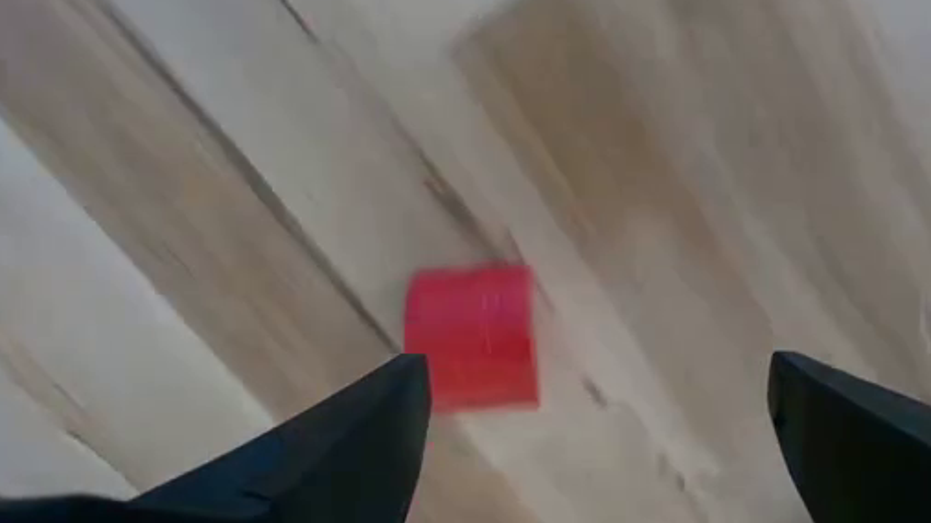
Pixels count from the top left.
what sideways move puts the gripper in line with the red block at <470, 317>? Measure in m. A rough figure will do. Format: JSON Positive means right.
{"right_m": -0.03}
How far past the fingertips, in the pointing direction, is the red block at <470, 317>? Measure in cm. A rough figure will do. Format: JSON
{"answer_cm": 4}
